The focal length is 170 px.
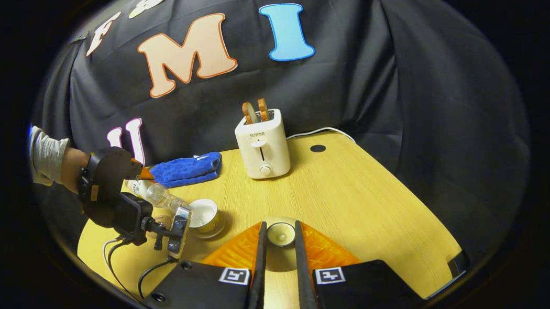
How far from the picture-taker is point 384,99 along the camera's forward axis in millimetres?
539

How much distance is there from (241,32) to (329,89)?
1.378 ft

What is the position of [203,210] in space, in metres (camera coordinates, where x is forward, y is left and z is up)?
(0.309, 0.149, -0.131)

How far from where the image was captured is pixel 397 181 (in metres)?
0.32

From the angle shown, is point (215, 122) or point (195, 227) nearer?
point (195, 227)

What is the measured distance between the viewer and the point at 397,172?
24.41 inches

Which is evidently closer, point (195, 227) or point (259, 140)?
point (195, 227)

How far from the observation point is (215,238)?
0.29m

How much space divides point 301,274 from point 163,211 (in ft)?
1.57

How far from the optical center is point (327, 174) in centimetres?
42.6

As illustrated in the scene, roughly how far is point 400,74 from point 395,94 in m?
0.11

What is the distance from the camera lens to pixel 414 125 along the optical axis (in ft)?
1.59

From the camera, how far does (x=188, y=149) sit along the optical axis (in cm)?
70.5

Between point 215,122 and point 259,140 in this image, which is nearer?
point 259,140

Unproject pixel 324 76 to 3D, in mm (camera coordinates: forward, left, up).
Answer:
(534, -178, 324)

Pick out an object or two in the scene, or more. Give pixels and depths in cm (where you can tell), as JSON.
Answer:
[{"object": "blue cloth", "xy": [186, 168], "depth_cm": 55.6}, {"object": "small round teacup lid", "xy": [281, 234], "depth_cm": 12.9}, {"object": "yellow wooden table", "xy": [364, 211], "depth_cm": 27.9}, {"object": "cream toaster", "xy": [263, 143], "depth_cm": 39.7}, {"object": "tilted bottle", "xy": [157, 195]}]

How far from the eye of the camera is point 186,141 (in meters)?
0.68

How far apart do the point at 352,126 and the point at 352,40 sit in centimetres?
40.5
